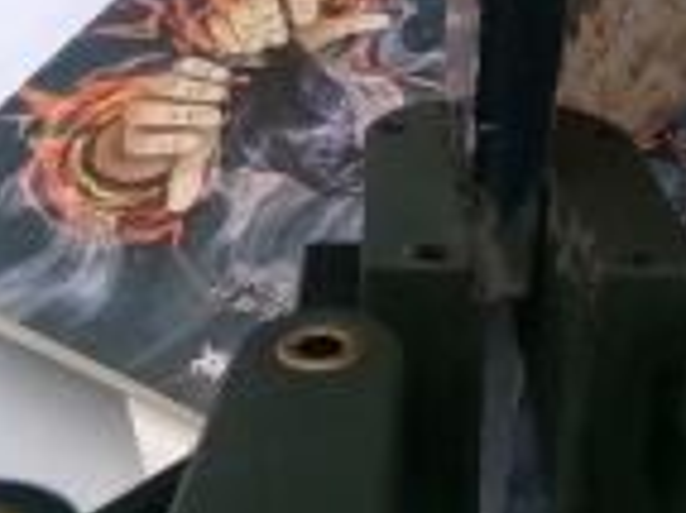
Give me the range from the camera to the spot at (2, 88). I'd say 0.331 metres.
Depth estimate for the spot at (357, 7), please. 0.299 metres.
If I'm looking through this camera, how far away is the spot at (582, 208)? Roughly 0.091 metres.
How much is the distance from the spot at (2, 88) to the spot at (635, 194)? Roughly 0.275 metres.
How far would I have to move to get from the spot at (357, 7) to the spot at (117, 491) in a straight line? It's about 0.148 metres.
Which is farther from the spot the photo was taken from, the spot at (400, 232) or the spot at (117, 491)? The spot at (117, 491), it's more distant.
